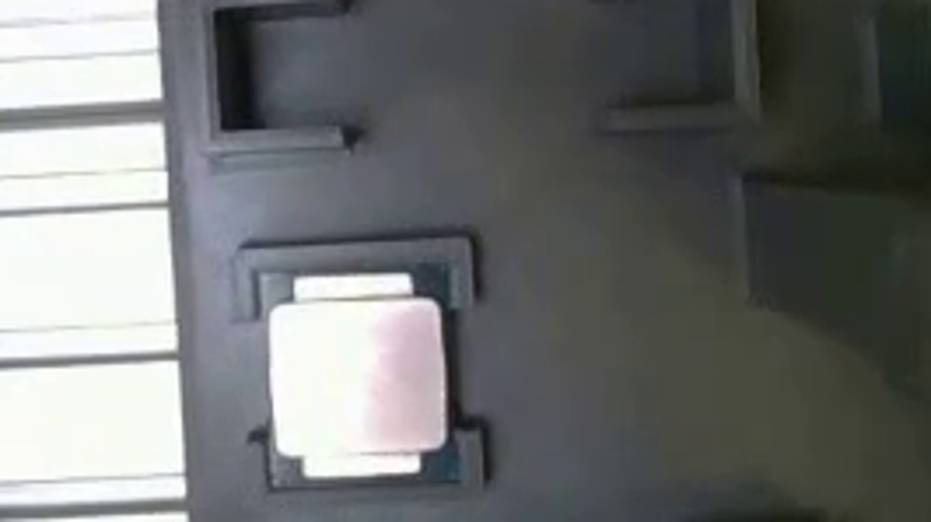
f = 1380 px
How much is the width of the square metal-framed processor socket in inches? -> 1.6 inches.
